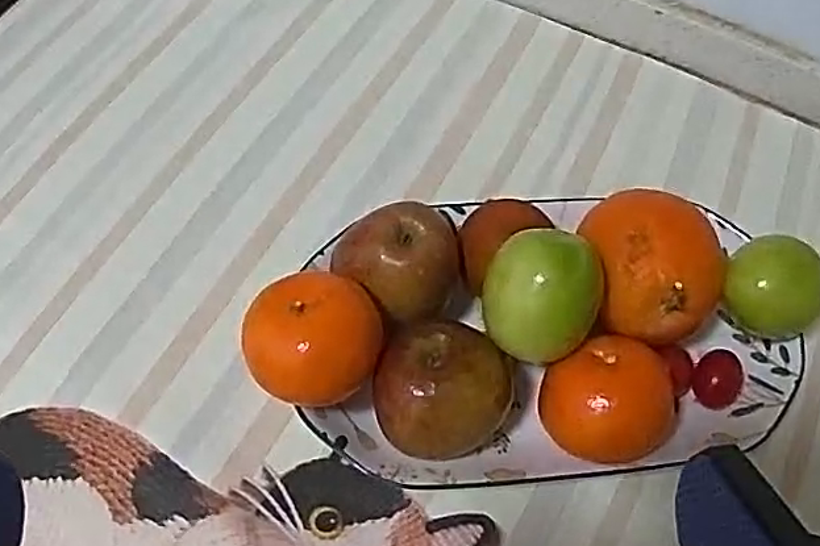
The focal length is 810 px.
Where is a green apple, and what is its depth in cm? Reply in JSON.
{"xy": [542, 294], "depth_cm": 33.9}
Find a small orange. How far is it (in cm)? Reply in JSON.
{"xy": [308, 338], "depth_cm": 34.4}
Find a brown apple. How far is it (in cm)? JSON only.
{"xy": [403, 259], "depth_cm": 37.4}
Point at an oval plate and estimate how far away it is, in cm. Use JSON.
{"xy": [782, 376], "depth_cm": 37.6}
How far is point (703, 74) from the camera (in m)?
0.53
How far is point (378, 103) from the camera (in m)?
0.53
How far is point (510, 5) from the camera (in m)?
0.58
